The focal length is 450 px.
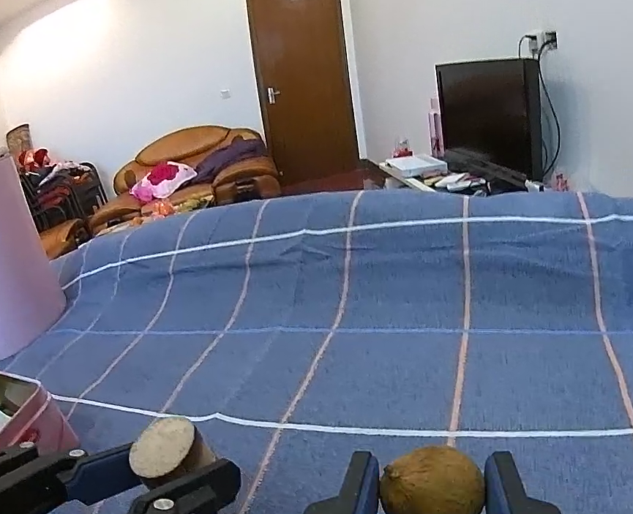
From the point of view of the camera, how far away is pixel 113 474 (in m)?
0.15

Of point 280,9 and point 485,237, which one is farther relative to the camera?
point 280,9

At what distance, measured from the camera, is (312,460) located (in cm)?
19.5

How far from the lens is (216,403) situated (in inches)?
9.93

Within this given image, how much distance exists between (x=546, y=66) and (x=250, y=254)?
1481mm

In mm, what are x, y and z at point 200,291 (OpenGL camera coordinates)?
(-101, -26, -382)

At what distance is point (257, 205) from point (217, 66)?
4.01 m

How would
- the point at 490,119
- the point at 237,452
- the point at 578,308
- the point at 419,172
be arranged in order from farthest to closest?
the point at 419,172
the point at 490,119
the point at 578,308
the point at 237,452

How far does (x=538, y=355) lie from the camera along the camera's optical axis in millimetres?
226

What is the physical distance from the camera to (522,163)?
144.0 cm

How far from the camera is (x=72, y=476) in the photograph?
0.452ft

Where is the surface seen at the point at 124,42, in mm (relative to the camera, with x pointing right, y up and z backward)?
(-1914, 2086, -3664)

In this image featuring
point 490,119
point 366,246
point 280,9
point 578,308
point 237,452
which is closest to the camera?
point 237,452

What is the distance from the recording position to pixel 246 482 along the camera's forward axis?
0.19m

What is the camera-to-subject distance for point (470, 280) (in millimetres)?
291

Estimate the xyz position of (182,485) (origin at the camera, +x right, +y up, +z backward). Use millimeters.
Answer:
(-51, -75, -138)

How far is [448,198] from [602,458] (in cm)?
22.3

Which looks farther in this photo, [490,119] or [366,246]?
[490,119]

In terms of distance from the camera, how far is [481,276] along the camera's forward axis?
11.38 inches

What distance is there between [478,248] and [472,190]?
4.744ft

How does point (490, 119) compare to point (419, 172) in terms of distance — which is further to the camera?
point (419, 172)

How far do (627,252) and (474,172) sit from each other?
161.7 centimetres

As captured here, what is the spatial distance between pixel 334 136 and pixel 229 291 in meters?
4.11
